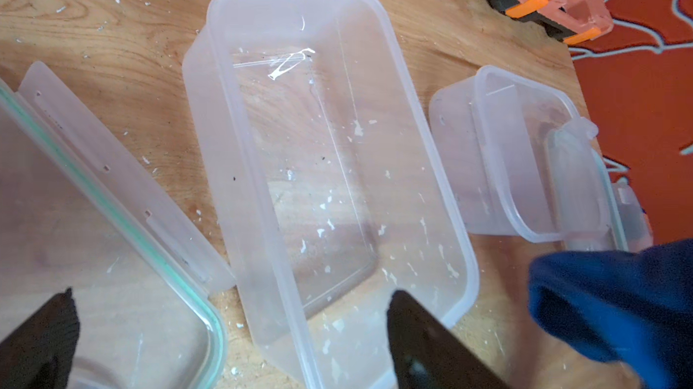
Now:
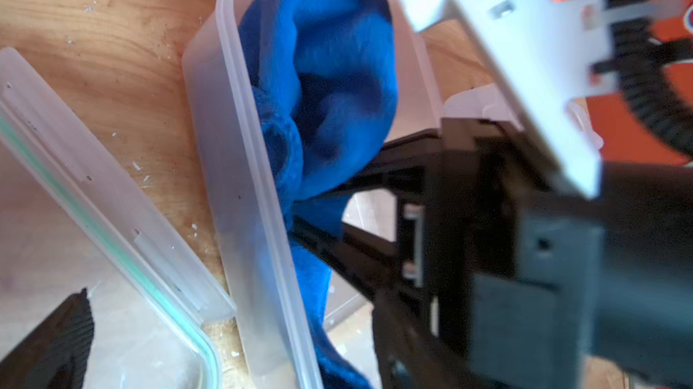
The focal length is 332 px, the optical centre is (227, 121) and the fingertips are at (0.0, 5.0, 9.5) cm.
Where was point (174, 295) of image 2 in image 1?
[182, 270]
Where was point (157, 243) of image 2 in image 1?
[166, 224]
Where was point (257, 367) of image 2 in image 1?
[261, 337]
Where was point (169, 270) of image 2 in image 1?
[177, 246]
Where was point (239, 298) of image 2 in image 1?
[240, 272]
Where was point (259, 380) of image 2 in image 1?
[263, 349]
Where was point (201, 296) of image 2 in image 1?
[206, 268]
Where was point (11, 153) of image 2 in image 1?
[41, 149]
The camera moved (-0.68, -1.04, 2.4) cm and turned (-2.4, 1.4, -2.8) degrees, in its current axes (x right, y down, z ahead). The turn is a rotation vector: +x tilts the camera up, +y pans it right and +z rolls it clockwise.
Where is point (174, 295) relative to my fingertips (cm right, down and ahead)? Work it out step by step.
Same point in image 1: (182, 270)
Lens distortion: small
With the camera's turn undone = (182, 270) rotated by (2.4, -1.4, 2.8) degrees = (168, 252)
Disparity in y = 252 - 295 = -43 px
Pixels from centre = 252 - 121 = 131 px
Depth = (focal length * move down - pixels from centre * move ahead) / disparity = (332 * (-1.04) - 131 * 2.4) / (-43) = (-345.28 - 314.4) / (-43) = -659.68 / (-43) = 15.3 cm
Right of the camera: about -2.5 cm
Down from the camera: about 7.6 cm
From the fingertips = (right, down, depth) - fingertips = (-2.5, 7.6, 15.3) - (0.0, 5.0, 9.5) = (-2.5, 2.6, 5.8) cm
Would closing now pinch that exact spot? no
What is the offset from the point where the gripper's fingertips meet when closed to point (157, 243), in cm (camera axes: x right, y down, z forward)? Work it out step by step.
Same point in image 1: (166, 224)
Lens distortion: small
With the camera's turn undone = (166, 224) rotated by (2.4, -1.4, 2.8) degrees = (154, 206)
Disparity in y = 206 - 243 = -37 px
Pixels from centre = 206 - 121 = 85 px
Depth = (focal length * move down - pixels from centre * move ahead) / disparity = (332 * (-1.04) - 85 * 2.4) / (-37) = (-345.28 - 204) / (-37) = -549.28 / (-37) = 14.8 cm
Right of the camera: about -3.1 cm
Down from the camera: about 5.1 cm
From the fingertips = (right, down, depth) - fingertips = (-3.1, 5.1, 14.8) - (0.0, 5.0, 9.5) = (-3.1, 0.1, 5.3) cm
Would closing now pinch that exact spot? no
